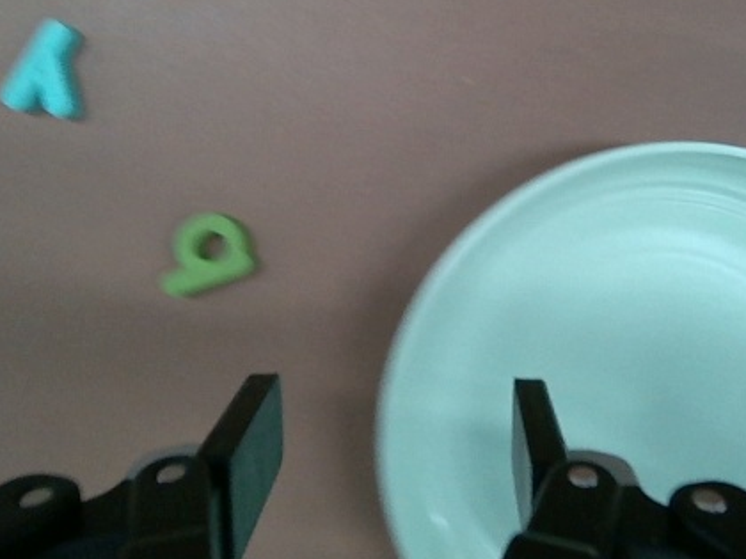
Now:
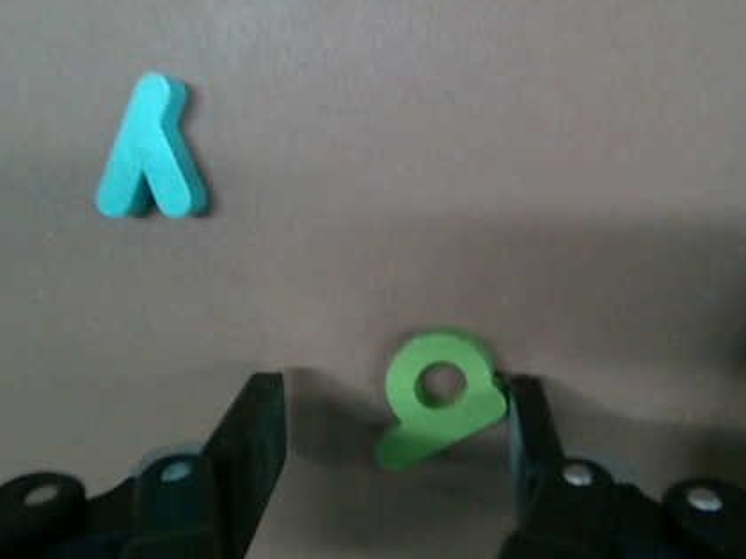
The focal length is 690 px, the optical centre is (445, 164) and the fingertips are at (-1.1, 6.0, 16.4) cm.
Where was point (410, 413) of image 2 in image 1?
[188, 261]
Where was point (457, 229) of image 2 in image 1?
[236, 151]
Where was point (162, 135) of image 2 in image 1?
[55, 63]
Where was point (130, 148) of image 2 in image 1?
[30, 66]
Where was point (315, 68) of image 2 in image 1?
[164, 37]
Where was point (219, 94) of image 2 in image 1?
[98, 42]
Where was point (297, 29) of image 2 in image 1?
[158, 10]
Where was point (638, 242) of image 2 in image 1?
[345, 174]
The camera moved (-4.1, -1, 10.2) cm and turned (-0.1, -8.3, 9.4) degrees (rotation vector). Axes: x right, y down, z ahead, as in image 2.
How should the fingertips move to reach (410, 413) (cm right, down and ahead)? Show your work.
Match in image 1: (188, 261)
Lens distortion: small
Without the rotation = (188, 261) rotated by (0.1, 8.3, -9.4) degrees = (314, 287)
Shift in y = 287 - 413 = -126 px
Pixels from centre = 287 - 164 = 123 px
Depth = (focal length * move down - pixels from centre * move ahead) / shift = (690 * (-1) - 123 * 10.2) / (-126) = (-690 - 1254.6) / (-126) = -1944.6 / (-126) = 15.4 cm
Right of the camera = (x - centre x) * depth / focal length = (410 - 445) * 15.4 / 690 = -0.8 cm
Down from the camera = (y - centre y) * depth / focal length = (413 - 164) * 15.4 / 690 = 5.6 cm
From the fingertips = (right, down, depth) - fingertips = (-0.8, 5.6, 15.4) - (-1.1, 6.0, 16.4) = (0.3, -0.4, -1.0) cm
If I closed now, would that point be between the fingertips? yes
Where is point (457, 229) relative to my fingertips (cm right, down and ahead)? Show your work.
Match in image 1: (236, 151)
Lens distortion: small
Without the rotation = (236, 151) rotated by (0.1, 8.3, -9.4) degrees = (341, 175)
Shift in x = 341 - 457 = -116 px
Pixels from centre = 341 - 445 = -104 px
Depth = (focal length * move right - pixels from centre * move ahead) / shift = (690 * (-4.1) - (-104) * 10.2) / (-116) = (-2829 - (-1060.8)) / (-116) = -1768.2 / (-116) = 15.2 cm
Right of the camera = (x - centre x) * depth / focal length = (457 - 445) * 15.2 / 690 = 0.3 cm
Down from the camera = (y - centre y) * depth / focal length = (229 - 164) * 15.2 / 690 = 1.4 cm
From the fingertips = (right, down, depth) - fingertips = (0.3, 1.4, 15.2) - (-1.1, 6.0, 16.4) = (1.4, -4.6, -1.2) cm
If I closed now, would that point be between the fingertips? no
